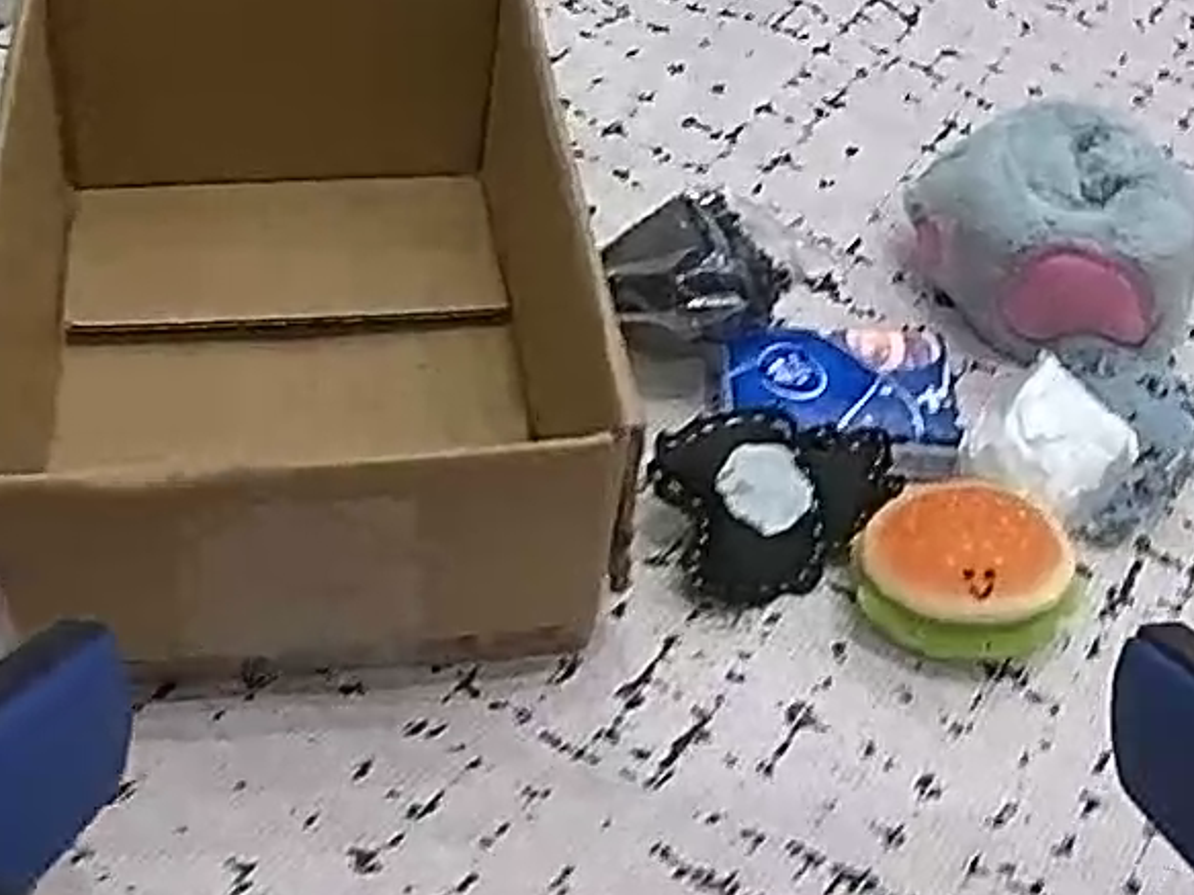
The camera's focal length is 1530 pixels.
Query: If the black frilly toy rolls and bumps the white wad, does the white wad get pushed right or left as the camera sees it?
Result: right
Query: If the image were displayed upside down on a monitor, which of the fluffy grey-blue plush or the white wad would a viewer see further up the screen?
Result: the white wad
Query: If this photo were placed immediately to the right of another photo, would the burger squishy be closer to the join than to this photo's outer edge?
Result: no
Query: Suppose someone mistakenly exchanged the positions of the black frilly toy and the fluffy grey-blue plush. Would the black frilly toy end up on the left or right of the fluffy grey-blue plush from this camera's view?
Result: right
Query: If pixel rows were numbered from the bottom of the photo upward, which of the blue packet near x=836, y=373 or the burger squishy would sit on a higher-numbered row?
Result: the blue packet
Query: Consider two statements: the fluffy grey-blue plush is to the right of the blue packet near x=836, y=373, and the fluffy grey-blue plush is to the left of the blue packet near x=836, y=373. Which statement fails, the first claim or the second claim?
Result: the second claim
